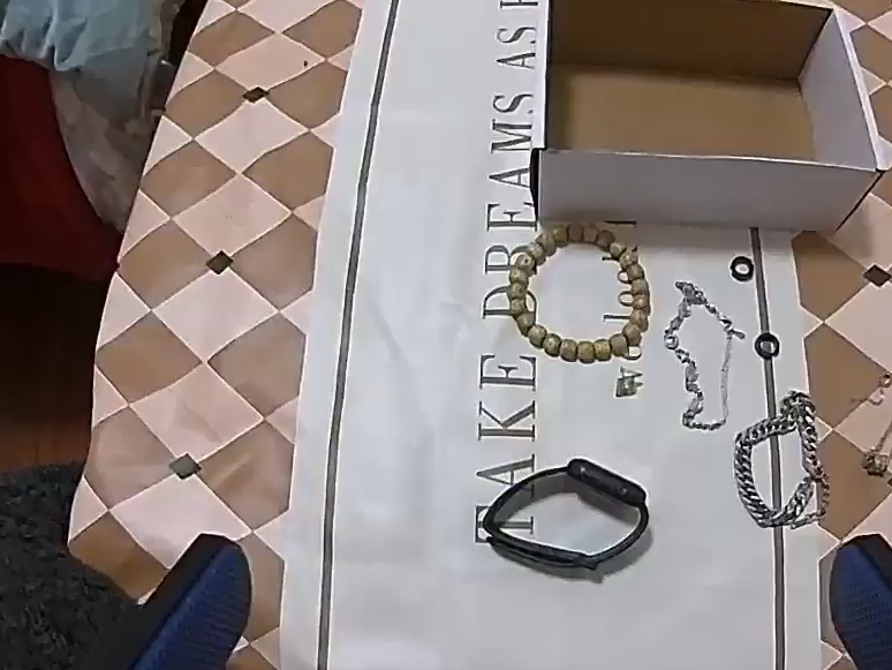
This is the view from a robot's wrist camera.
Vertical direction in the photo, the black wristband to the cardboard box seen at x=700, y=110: up.
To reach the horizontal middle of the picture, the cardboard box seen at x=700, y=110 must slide left.
